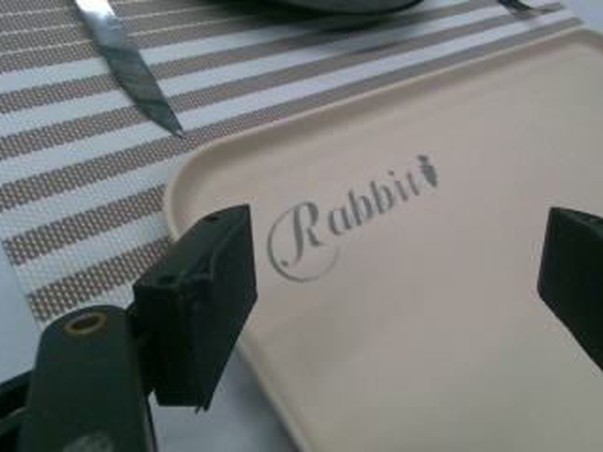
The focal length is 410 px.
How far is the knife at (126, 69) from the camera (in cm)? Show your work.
True size ~ 1.5 cm
Endpoints: (116, 76), (143, 59)
Apparent size = sqrt((143 - 116)**2 + (76 - 59)**2) = 32 px
Depth = focal length * true size / apparent size = 410 * 1.5 / 32 = 19.2 cm
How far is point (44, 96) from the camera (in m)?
0.172
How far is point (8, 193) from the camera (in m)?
0.147
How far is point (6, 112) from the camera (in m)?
0.163
